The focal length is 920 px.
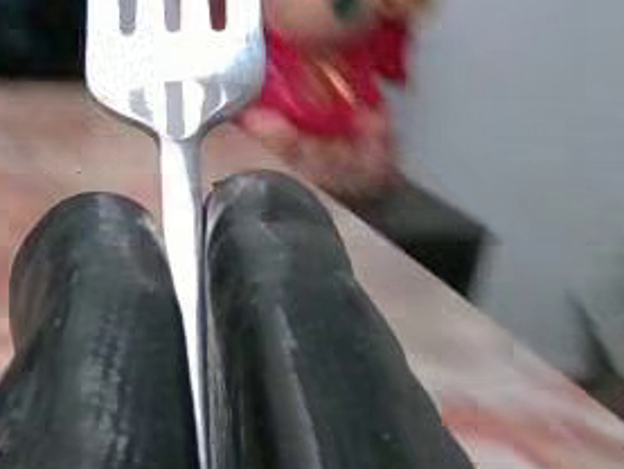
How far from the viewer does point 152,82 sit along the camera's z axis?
11.8 centimetres

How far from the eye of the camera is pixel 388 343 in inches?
3.01

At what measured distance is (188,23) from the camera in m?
0.122

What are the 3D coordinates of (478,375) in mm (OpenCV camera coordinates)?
(73, 64, 418)

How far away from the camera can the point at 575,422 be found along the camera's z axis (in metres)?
0.393

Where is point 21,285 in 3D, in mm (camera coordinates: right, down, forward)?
(-29, 5, 88)

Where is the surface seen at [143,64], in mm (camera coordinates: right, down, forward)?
(-22, -22, 119)

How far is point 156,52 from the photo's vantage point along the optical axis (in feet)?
0.392

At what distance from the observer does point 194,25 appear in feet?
0.401

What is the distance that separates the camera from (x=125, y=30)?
0.395 ft

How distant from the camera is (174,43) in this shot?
120mm

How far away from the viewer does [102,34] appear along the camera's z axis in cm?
12.0
